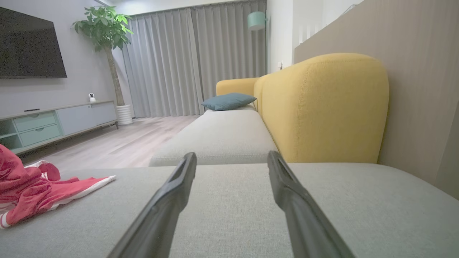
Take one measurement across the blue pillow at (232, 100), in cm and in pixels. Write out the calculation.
Physical size ~ 52.1 cm
Endpoints: (205, 107), (253, 96)
Apparent size = sqrt((253 - 205)**2 + (107 - 96)**2) = 49 px
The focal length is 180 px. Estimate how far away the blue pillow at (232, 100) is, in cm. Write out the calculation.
Distance from the camera = focal length * physical size / apparent size = 180 * 52.1 / 49 = 191.4 cm
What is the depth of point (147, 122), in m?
3.434
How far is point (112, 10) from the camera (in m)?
2.786
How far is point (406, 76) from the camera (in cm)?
49.7
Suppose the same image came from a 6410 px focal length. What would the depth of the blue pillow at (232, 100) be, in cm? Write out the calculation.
Distance from the camera = focal length * physical size / apparent size = 6410 * 52.1 / 49 = 6815.5 cm
